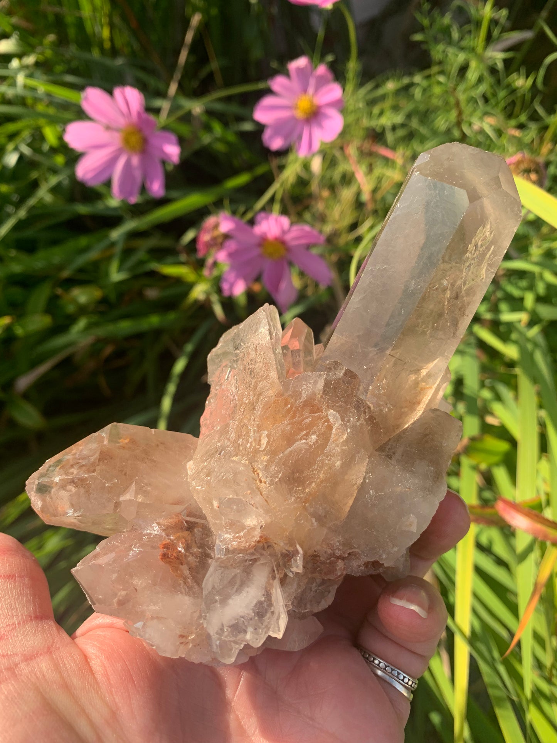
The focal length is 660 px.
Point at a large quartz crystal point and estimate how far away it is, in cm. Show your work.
Location: (425, 278)
Endpoints: (371, 403), (480, 152)
Size in pixels = sqrt((480 - 371)**2 + (403 - 152)**2) = 274 px
Physical size ~ 7.8 cm
Depth = focal length * physical size / size in pixels = 660 * 7.8 / 274 = 18.8 cm
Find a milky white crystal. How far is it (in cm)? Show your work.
Location: (295, 441)
Endpoints: (131, 630), (514, 189)
Size in pixels = sqrt((514 - 131)**2 + (630 - 189)**2) = 584 px
Physical size ~ 16.5 cm
Depth = focal length * physical size / size in pixels = 660 * 16.5 / 584 = 18.6 cm
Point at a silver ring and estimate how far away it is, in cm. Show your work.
Location: (390, 674)
Endpoints: (358, 649), (413, 691)
Size in pixels = sqrt((413 - 358)**2 + (691 - 649)**2) = 69 px
Physical size ~ 2.2 cm
Depth = focal length * physical size / size in pixels = 660 * 2.2 / 69 = 21.0 cm
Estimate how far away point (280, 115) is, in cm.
29.0
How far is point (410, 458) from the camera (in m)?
0.193
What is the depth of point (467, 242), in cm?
18.2
